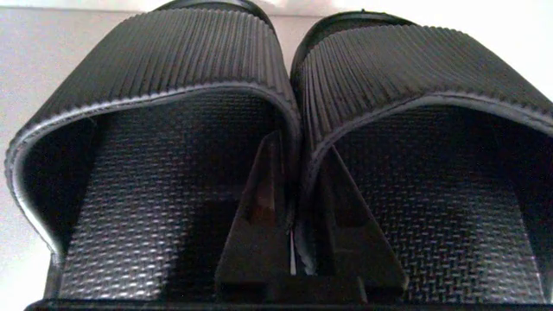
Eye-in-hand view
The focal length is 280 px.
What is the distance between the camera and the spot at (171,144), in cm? About 17.0 cm.
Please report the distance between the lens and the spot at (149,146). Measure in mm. I'd estimate 170 mm.
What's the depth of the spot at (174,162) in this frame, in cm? Somewhere near 16.4 cm.
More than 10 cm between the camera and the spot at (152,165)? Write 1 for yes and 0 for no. 1
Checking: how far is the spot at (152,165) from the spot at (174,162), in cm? Somewhere around 1.4 cm.
